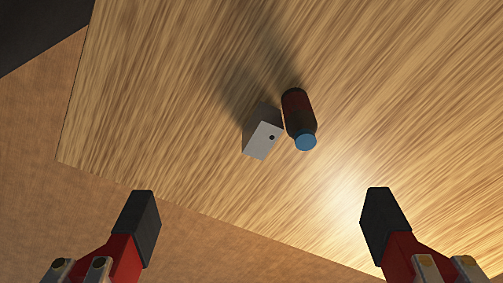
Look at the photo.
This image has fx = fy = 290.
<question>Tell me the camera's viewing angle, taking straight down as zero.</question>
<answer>36°.</answer>
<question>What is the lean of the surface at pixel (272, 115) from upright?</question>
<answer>0°.</answer>
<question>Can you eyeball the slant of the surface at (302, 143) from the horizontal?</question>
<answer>0°.</answer>
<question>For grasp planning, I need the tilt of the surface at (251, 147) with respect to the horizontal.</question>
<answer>1°.</answer>
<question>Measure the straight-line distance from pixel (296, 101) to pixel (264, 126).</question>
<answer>6.4 cm.</answer>
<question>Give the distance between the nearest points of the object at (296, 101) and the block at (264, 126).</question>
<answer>0.6 cm.</answer>
